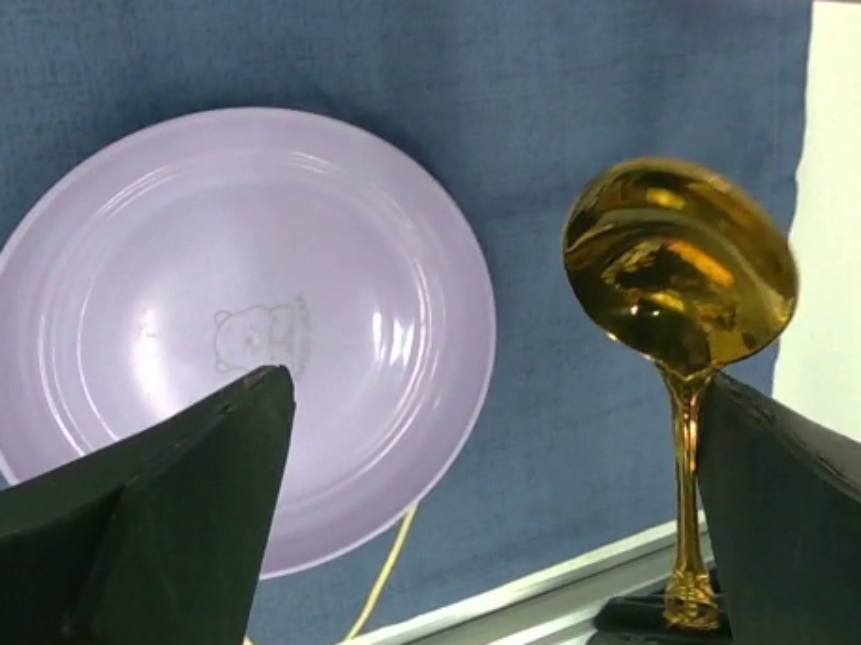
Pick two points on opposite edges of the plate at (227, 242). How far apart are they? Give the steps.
Physical size: about 19.6 cm
Edges: (10, 239), (477, 415)
Apparent size = sqrt((477 - 10)^2 + (415 - 239)^2) = 499 px
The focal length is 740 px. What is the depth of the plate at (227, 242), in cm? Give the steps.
Distance = focal length * physical size / apparent size = 740 * 19.6 / 499 = 29.1 cm
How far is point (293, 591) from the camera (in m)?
0.353
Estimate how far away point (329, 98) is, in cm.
29.4
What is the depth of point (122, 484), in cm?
8.6
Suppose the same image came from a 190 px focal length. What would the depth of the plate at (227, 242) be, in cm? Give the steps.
Distance = focal length * physical size / apparent size = 190 * 19.6 / 499 = 7.5 cm
